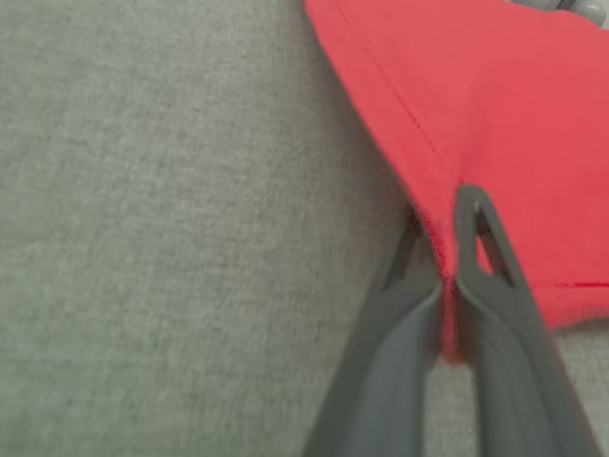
Measured from the camera, point [582, 297] is 13.2cm away.
Measured from the camera, point [199, 251] is 14.2cm away.
Taking point [205, 349] as the reference, point [536, 106] is farther away by 4.7cm.
Seen from the camera, point [293, 255] lies at a depth of 14.5cm.
